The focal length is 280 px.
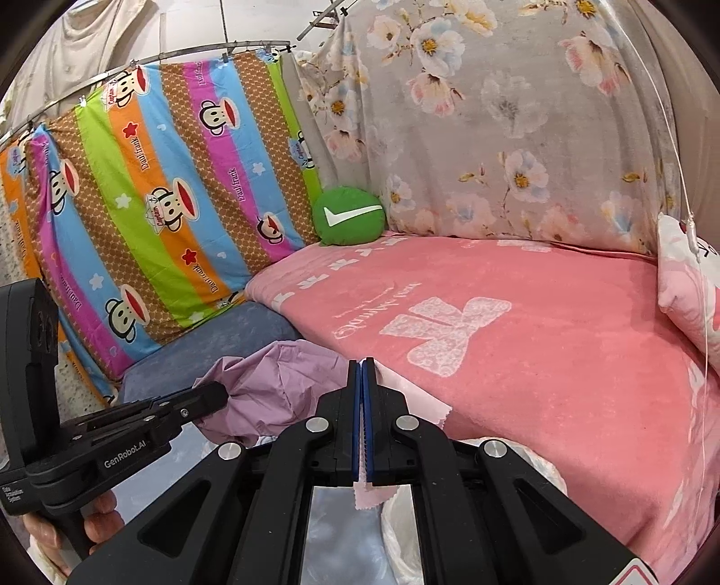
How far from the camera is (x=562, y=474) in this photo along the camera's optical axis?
0.814 feet

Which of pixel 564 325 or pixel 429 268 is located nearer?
pixel 564 325

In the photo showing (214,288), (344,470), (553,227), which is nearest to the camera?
(344,470)

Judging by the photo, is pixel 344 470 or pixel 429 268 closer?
pixel 344 470

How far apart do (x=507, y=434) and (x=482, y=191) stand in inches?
31.38

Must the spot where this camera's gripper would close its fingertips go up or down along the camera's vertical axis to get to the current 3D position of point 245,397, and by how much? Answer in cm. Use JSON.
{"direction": "down", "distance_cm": 2.3}

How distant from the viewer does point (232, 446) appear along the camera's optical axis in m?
0.065

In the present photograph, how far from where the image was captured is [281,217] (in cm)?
120.5

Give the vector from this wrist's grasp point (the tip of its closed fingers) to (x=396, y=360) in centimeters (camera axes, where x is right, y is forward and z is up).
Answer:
(6.5, 39.5, -7.4)

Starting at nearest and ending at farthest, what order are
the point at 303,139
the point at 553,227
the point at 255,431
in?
the point at 255,431, the point at 553,227, the point at 303,139

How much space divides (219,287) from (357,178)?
0.819 m

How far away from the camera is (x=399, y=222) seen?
1241mm

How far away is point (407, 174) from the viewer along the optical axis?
1034 millimetres

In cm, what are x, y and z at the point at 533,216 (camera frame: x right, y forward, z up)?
(55.7, 75.5, 28.1)

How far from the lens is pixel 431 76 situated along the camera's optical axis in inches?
27.24

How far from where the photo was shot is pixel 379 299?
762 millimetres

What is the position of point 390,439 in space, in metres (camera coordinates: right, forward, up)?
(0.009, 0.077, -0.042)

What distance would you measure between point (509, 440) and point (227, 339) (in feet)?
2.979

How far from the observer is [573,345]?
40.2 cm

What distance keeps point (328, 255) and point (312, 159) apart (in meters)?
0.511

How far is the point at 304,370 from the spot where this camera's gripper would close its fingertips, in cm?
4.6

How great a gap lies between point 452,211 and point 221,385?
1.031 m

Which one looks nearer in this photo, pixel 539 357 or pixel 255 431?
pixel 255 431

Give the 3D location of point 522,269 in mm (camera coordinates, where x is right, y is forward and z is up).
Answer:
(448, 684, 91)

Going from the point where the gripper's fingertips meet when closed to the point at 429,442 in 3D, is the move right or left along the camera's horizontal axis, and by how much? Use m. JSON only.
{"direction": "right", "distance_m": 0.018}

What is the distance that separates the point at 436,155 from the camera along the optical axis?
0.889m

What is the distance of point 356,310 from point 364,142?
0.807 m
